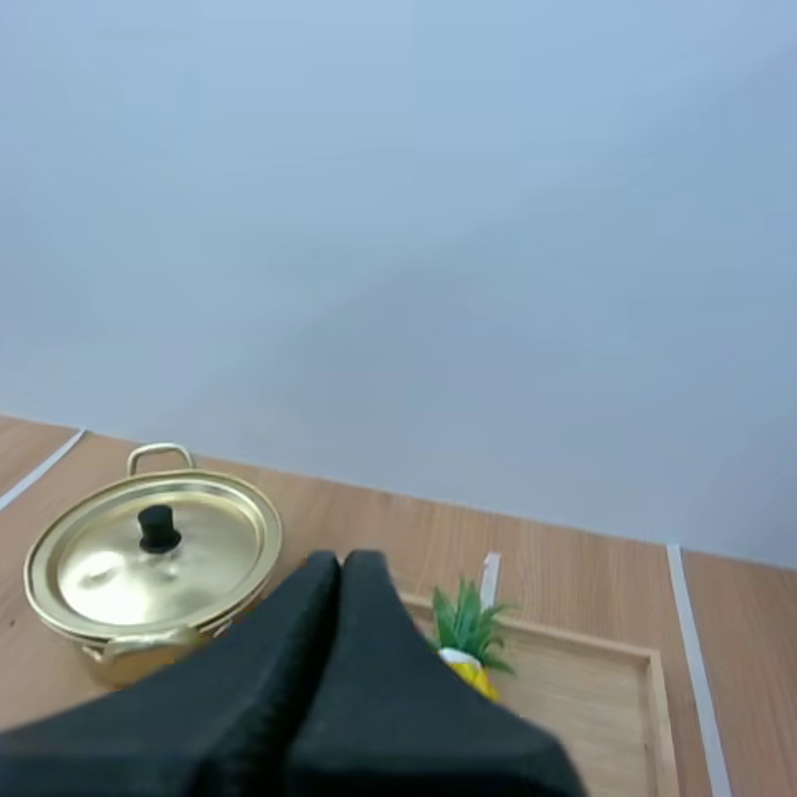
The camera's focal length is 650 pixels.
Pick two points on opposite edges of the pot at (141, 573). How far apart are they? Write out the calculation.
Actual size ≈ 17.1 cm
Edge pixels: (70, 640), (243, 480)
Size in the image = √((243 − 70)² + (640 − 480)²) = 236 px
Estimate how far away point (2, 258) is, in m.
0.60
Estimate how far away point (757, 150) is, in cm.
43.2
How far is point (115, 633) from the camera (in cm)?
38.3
